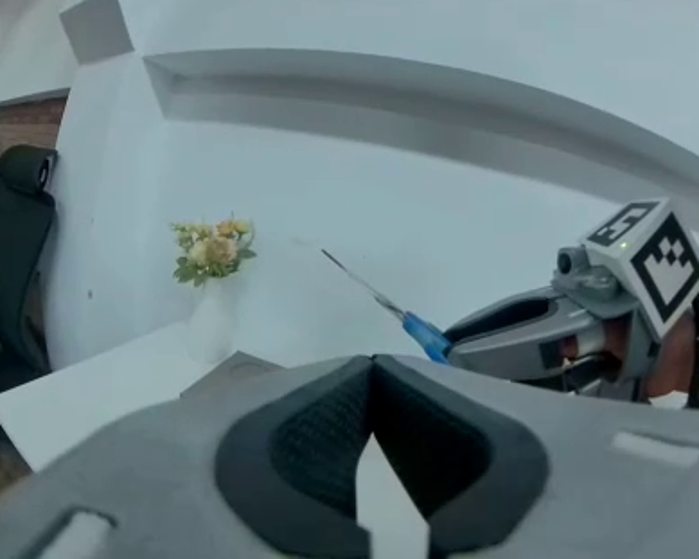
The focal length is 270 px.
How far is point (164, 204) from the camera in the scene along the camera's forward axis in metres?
0.781

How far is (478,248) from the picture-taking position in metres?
0.632

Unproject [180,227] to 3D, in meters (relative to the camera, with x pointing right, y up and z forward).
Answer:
(-0.374, 0.103, 0.546)

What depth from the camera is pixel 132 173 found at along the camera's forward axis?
698mm

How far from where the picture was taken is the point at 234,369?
20.50 inches

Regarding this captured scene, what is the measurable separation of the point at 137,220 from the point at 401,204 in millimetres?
848

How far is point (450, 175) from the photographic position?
2.004 feet

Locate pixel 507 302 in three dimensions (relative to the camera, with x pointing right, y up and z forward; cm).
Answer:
(13.6, -2.4, 21.5)

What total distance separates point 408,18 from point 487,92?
0.245 m

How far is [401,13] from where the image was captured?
16.01 inches

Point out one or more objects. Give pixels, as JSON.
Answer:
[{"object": "office chair", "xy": [17, 259]}, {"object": "scissors", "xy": [410, 328]}]

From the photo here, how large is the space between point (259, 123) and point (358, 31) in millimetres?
376

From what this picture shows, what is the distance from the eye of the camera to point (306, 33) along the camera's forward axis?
453 mm

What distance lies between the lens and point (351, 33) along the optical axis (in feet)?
1.432

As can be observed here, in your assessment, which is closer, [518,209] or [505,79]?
[505,79]

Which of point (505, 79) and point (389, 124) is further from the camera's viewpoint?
point (389, 124)

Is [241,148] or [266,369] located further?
[241,148]

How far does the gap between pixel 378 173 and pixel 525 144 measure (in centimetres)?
40.0
